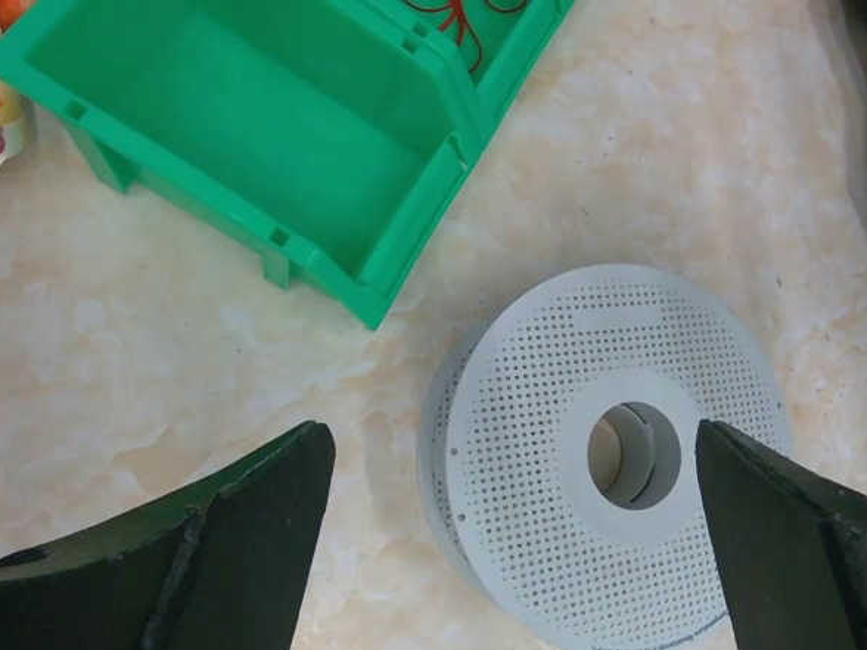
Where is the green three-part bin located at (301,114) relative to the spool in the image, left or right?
left
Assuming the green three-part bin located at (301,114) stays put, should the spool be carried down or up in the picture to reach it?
up
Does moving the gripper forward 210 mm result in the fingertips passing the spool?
yes
